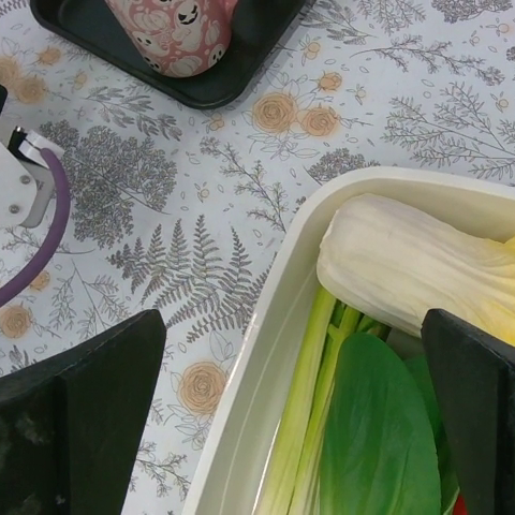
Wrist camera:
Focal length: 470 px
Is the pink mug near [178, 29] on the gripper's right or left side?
left

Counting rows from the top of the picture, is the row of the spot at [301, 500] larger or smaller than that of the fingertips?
larger

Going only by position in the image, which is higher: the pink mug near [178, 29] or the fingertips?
the pink mug near [178, 29]

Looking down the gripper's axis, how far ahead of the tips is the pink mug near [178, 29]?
286 mm

